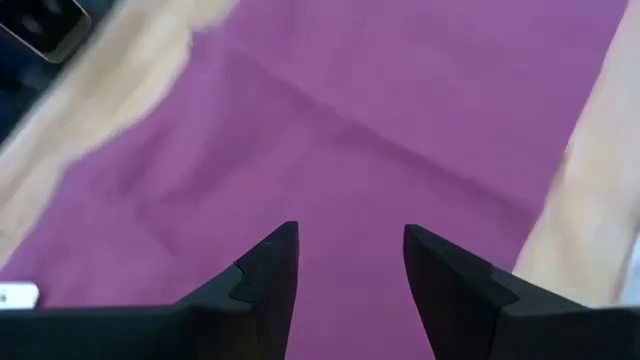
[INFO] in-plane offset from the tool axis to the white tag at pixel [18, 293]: 17.1 centimetres left, 5.8 centimetres down
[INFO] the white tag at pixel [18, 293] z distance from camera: 16.8 centimetres
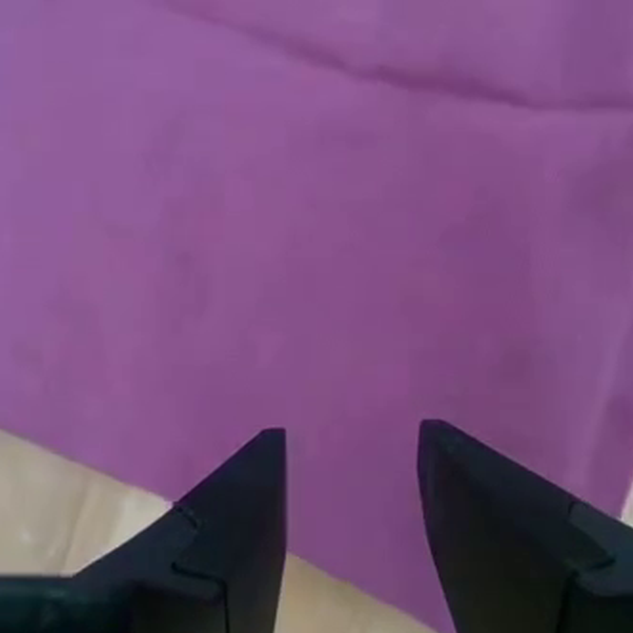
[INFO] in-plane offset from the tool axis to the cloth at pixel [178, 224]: 3.8 centimetres left, 3.2 centimetres up
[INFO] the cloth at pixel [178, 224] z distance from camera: 15.2 centimetres
